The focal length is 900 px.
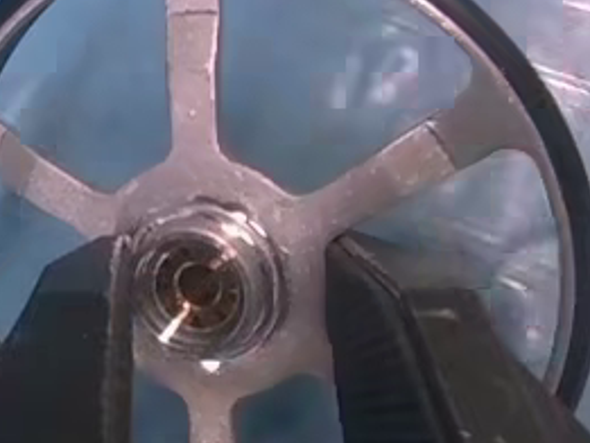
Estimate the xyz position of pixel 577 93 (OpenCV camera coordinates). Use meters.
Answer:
(0.044, -0.020, 0.150)

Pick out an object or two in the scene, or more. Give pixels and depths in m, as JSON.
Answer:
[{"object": "spoked rotor", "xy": [184, 68], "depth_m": 0.100}]

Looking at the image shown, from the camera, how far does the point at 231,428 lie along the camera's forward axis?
106 mm

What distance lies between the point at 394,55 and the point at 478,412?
0.306 feet

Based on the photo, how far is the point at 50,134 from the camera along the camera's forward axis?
0.152 metres

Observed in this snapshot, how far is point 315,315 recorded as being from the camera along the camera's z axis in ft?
0.337

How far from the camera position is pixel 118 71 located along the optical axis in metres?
0.155

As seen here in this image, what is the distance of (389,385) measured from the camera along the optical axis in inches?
3.12

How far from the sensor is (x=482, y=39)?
0.323 ft

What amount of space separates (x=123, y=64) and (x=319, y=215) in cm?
6.9

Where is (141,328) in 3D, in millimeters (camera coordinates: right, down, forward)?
(-18, 12, 102)

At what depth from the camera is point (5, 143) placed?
102 mm

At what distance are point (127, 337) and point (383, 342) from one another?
23 mm

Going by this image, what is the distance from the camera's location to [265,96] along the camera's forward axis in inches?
5.98
